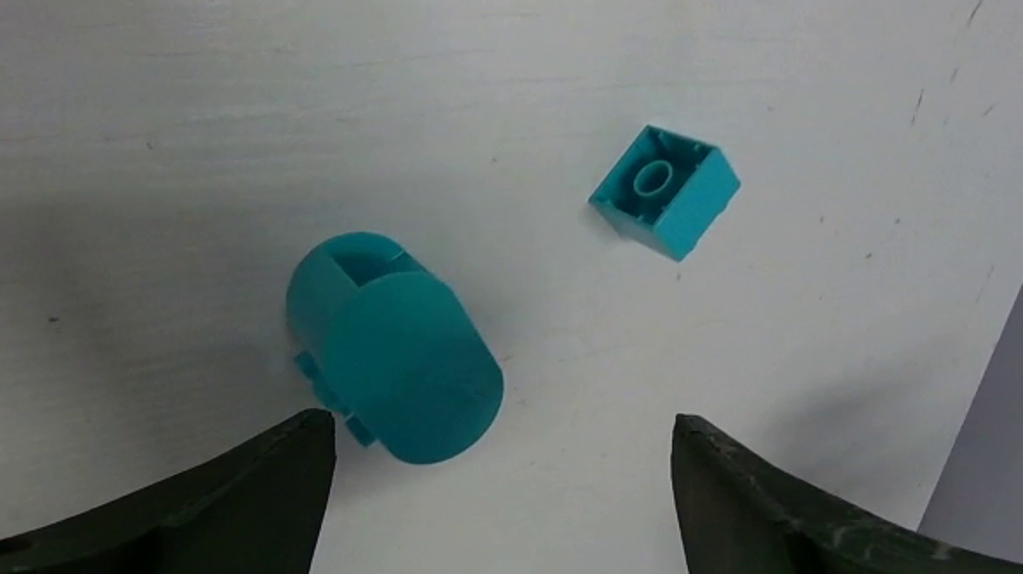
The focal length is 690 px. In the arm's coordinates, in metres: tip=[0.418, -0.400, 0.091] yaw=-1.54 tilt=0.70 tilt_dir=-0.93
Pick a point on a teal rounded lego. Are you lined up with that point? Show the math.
Teal rounded lego: at (395, 358)
Where the gripper would land if lowered vertically: (423, 357)
Gap right in the image ≈ -0.008 m
Gap up in the image ≈ 0.002 m
Image right, in the arm's axes = (cos(yaw), sin(yaw)) = (cos(-1.54), sin(-1.54)) = (0.031, -1.000)
Image up, in the arm's axes = (-sin(yaw), cos(yaw)) = (1.000, 0.031)
Move = gap right * image right + gap up * image up = -0.008 * (0.031, -1.000) + 0.002 * (1.000, 0.031) = (0.002, 0.008) m
Target = tip + move = (0.418, -0.400) + (0.002, 0.008) = (0.420, -0.392) m
Distance to move = sqrt(0.002^2 + 0.008^2) = 0.008 m
Lined up (within 0.02 m)? 0.008 < 0.02, so yes
